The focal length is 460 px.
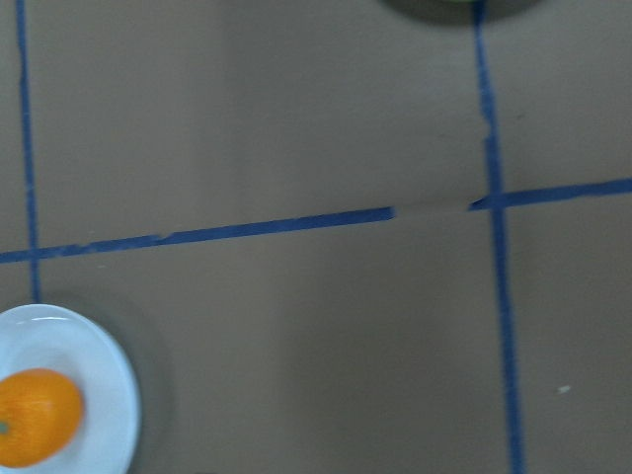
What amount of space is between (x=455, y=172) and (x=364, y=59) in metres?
0.111

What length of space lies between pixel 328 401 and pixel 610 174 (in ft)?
0.852

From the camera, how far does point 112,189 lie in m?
0.400

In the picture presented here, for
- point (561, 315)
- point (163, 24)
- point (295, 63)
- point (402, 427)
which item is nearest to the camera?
point (561, 315)

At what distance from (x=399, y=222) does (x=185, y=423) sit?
241 millimetres

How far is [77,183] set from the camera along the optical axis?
0.408m

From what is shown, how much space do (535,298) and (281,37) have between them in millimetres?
277

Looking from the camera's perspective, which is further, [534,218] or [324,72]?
[324,72]

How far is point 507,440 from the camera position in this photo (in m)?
0.322

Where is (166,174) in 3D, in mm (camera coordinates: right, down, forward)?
(-128, -52, 388)

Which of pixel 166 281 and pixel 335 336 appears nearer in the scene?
pixel 335 336

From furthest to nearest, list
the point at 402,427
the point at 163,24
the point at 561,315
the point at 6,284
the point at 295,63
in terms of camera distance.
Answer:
the point at 6,284 > the point at 163,24 > the point at 295,63 > the point at 402,427 > the point at 561,315

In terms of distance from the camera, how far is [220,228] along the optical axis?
1.234 ft

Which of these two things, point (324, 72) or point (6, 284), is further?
point (6, 284)

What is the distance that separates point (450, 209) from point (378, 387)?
0.143 meters

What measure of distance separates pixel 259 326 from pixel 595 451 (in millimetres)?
255

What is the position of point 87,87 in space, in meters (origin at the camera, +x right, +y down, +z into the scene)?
(-0.206, -0.133, 0.408)

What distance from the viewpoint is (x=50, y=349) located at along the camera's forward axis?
1.335ft

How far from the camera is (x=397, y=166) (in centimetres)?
34.4

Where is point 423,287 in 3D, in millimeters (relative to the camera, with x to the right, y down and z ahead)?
(78, 39, 338)

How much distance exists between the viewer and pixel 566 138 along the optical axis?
0.318m

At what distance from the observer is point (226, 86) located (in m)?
0.377

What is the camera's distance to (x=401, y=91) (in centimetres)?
34.5
